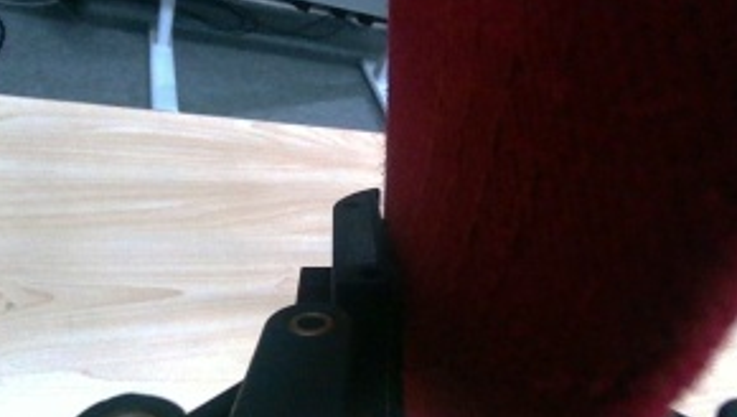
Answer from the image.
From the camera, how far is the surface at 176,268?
~34.5 cm
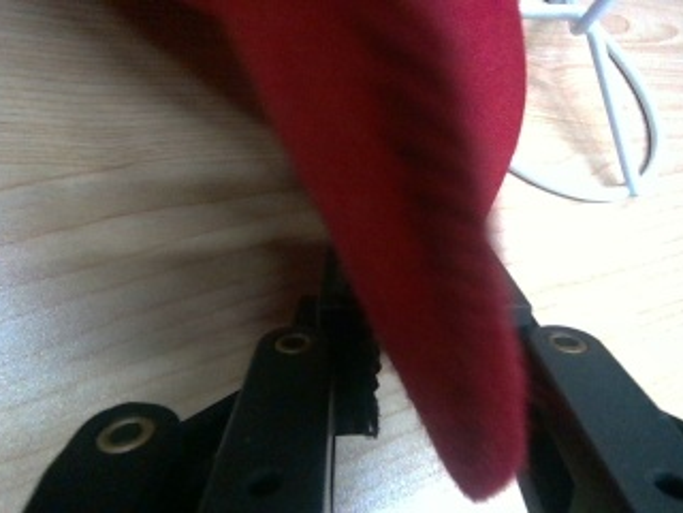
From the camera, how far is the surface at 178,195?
~11.8 cm
